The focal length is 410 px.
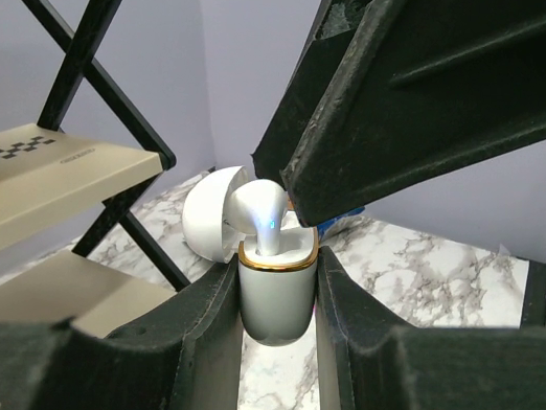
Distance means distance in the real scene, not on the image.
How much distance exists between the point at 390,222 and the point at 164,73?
0.55 metres

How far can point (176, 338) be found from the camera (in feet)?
0.23

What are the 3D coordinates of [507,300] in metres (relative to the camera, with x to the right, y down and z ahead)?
(0.339, 0.138, 0.567)

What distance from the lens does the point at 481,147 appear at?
92mm

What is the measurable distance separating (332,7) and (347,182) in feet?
0.22

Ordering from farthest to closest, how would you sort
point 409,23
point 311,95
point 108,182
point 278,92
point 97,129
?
point 278,92 → point 97,129 → point 108,182 → point 311,95 → point 409,23

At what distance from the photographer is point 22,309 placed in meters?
0.55

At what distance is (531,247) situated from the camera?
684 millimetres

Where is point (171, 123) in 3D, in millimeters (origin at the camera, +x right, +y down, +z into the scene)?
(-215, -172, 885)

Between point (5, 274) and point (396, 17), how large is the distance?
0.73m

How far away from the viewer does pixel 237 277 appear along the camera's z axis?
121 millimetres

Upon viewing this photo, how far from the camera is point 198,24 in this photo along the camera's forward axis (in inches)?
34.33

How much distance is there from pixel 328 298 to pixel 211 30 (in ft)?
2.90

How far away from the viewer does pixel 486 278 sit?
61.1cm

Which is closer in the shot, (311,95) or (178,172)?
(311,95)

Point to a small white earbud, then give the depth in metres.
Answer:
[259, 211], 0.110 metres

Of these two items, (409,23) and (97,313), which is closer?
(409,23)

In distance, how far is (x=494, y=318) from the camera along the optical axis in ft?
1.76
